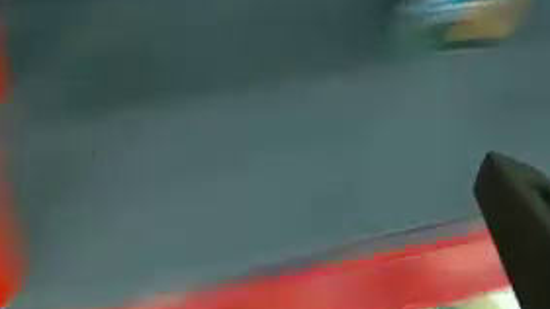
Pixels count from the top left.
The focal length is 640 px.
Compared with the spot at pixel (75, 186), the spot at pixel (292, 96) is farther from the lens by 7.6 cm.
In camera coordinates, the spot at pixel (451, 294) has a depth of 35.9 cm.
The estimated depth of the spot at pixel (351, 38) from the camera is 48.2 cm.
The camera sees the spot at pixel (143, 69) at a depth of 43.5 cm.
